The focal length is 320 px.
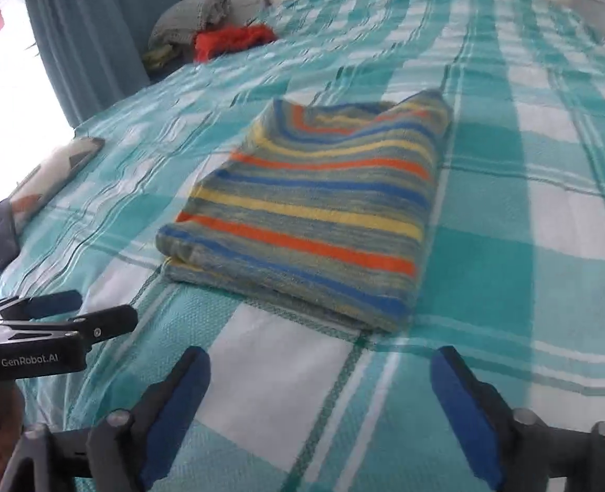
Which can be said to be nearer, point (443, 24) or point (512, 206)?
point (512, 206)

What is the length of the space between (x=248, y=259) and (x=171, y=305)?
6.7cm

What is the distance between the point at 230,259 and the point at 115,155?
0.467 meters

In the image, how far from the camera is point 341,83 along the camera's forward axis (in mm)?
439

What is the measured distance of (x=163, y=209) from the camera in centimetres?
32.1

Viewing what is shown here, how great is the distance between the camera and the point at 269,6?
5.453 ft

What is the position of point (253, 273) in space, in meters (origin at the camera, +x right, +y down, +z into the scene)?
(-0.031, 0.017, 0.200)

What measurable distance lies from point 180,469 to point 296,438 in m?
0.063

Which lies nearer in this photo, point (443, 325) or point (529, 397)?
point (529, 397)

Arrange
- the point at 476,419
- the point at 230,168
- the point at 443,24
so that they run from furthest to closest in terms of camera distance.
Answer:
the point at 443,24 > the point at 230,168 > the point at 476,419

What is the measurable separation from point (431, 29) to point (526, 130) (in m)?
0.823

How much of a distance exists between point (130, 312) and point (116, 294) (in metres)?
0.070

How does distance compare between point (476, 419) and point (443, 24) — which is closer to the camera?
point (476, 419)

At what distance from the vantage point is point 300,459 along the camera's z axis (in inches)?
4.68

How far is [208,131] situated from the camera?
0.440m

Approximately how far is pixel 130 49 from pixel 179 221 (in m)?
2.198

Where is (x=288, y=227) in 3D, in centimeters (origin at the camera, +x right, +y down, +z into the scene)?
(-1.0, -1.3, 22.5)

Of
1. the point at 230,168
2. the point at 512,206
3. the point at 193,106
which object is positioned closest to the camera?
the point at 512,206

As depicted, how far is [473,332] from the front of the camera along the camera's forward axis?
5.63 inches

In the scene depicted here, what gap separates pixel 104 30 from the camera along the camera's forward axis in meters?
1.451

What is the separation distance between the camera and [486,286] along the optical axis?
0.159 metres

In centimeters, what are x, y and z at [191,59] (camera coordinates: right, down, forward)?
(-83.2, -139.4, 201.4)

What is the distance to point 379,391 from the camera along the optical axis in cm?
13.6
